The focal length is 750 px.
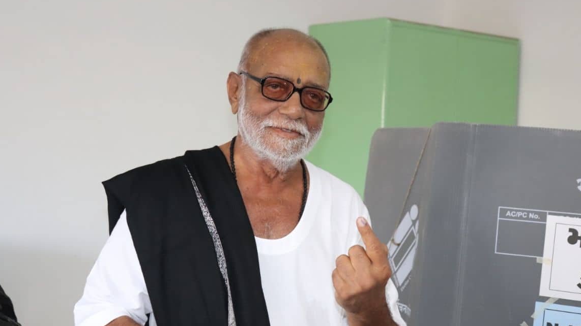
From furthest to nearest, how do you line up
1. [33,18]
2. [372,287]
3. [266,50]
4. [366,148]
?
[366,148] > [33,18] > [266,50] > [372,287]

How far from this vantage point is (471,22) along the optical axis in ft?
15.7

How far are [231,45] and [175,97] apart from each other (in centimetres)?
43

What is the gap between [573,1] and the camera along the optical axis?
4087 mm

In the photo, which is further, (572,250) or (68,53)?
(68,53)

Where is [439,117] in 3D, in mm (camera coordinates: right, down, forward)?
(793, -245, 4010)

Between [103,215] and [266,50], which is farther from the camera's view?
[103,215]

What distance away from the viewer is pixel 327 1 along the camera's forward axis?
14.1ft

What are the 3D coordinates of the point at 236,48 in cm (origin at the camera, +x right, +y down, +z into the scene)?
(-28, -59, 390)

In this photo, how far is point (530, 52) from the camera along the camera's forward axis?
4368 mm

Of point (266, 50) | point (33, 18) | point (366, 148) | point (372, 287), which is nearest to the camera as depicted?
point (372, 287)

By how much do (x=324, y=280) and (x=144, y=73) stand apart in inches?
86.1

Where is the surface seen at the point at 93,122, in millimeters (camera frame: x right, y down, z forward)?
(-888, -185, 3402)

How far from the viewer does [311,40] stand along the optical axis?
5.63ft

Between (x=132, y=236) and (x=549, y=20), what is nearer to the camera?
(x=132, y=236)

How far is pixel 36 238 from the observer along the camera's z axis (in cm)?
324

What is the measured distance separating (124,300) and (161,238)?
142mm

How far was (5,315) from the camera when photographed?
2.32 metres

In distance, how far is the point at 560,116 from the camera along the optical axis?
4172 millimetres

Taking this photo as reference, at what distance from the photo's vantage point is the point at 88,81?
11.0 feet

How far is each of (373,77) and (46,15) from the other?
1588 millimetres

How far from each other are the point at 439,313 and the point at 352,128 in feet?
6.99

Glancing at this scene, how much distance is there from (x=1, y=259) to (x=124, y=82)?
0.96m
